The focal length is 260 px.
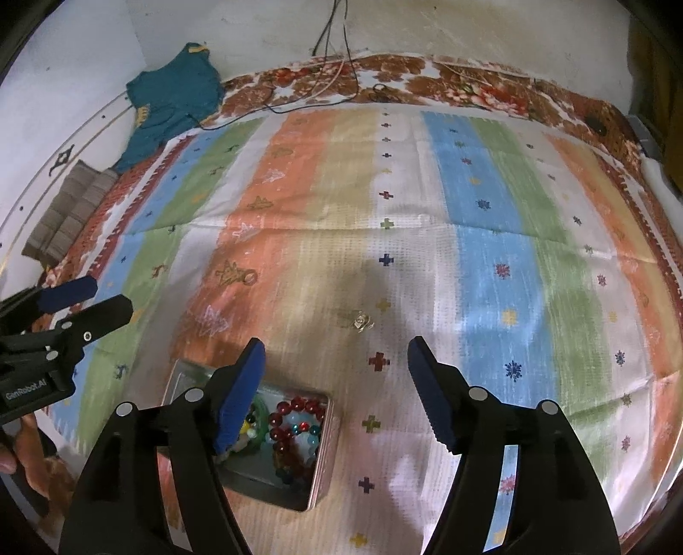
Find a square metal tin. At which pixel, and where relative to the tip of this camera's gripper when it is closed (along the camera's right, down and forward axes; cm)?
(320, 470), offset (-1.4, 8.8, 0.9)

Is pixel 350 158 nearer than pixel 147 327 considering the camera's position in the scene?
No

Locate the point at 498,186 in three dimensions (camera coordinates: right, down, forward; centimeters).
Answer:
(24.7, -14.5, 33.9)

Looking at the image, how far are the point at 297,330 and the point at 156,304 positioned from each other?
8.16 inches

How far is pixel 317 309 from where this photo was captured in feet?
0.881

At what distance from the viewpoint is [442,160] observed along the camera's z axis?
382 millimetres

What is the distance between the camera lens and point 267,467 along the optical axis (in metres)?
0.184

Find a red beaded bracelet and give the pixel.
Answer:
[294,423]

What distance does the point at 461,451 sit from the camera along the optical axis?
0.061m

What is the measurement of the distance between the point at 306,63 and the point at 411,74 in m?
0.381

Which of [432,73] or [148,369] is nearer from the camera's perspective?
[148,369]

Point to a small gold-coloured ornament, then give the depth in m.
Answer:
(360, 322), 0.254 m

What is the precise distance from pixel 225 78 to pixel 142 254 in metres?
0.881

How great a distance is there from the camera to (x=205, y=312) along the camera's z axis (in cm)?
27.6

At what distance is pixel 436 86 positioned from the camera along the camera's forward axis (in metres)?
0.557

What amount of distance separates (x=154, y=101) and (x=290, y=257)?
94.2 cm

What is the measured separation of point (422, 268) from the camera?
27.5cm

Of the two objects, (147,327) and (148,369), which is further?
(147,327)

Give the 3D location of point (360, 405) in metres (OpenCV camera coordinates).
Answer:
(0.017, 0.109, 0.207)

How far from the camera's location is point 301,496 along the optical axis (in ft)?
0.535
